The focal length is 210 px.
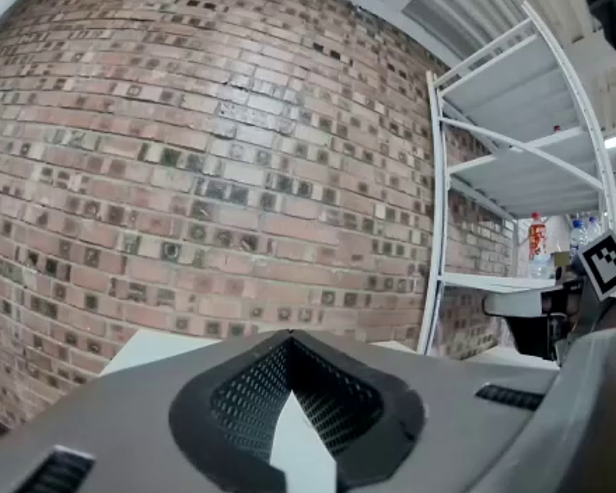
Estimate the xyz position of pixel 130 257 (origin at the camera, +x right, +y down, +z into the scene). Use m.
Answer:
(-0.447, 0.039, 0.440)

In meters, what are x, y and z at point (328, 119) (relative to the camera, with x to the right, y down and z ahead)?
(0.074, -0.427, 0.637)

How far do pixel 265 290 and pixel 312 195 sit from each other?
1.013 feet

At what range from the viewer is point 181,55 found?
1.459 ft

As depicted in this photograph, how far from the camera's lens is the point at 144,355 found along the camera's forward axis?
352 millimetres

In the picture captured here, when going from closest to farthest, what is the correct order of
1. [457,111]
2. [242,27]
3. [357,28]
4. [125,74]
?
1. [125,74]
2. [242,27]
3. [357,28]
4. [457,111]

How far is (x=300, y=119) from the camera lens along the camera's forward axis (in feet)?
1.969

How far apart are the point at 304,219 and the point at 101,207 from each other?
565 mm

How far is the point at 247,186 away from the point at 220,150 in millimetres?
129

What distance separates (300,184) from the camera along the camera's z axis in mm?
604

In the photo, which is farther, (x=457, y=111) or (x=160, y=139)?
(x=457, y=111)

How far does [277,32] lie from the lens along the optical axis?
0.558 m

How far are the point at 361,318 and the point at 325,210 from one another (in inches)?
14.83

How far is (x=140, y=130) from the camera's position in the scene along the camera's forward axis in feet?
1.405

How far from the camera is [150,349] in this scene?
0.381 m

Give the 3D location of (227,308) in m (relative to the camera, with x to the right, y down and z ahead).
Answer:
(-0.211, 0.169, 0.535)

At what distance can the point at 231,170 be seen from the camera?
530 mm

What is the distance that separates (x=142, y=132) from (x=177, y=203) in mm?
237

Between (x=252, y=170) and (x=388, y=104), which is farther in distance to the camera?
(x=388, y=104)

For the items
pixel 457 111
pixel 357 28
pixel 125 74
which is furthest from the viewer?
pixel 457 111

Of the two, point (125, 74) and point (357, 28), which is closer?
point (125, 74)

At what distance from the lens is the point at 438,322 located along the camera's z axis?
86.0cm

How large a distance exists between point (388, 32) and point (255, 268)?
135.1 centimetres
